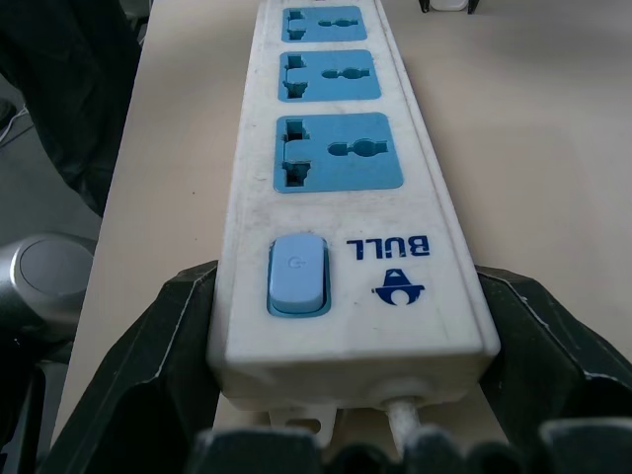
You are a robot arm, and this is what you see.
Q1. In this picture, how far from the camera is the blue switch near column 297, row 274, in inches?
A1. approx. 3.0 in

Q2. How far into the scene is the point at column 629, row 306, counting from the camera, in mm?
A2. approx. 112 mm

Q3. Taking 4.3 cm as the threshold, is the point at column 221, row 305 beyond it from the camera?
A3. yes

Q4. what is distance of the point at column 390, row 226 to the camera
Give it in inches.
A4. approx. 3.3 in

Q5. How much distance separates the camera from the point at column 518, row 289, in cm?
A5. approx. 7.2 cm

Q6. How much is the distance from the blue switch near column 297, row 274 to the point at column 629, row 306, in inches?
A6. approx. 4.0 in

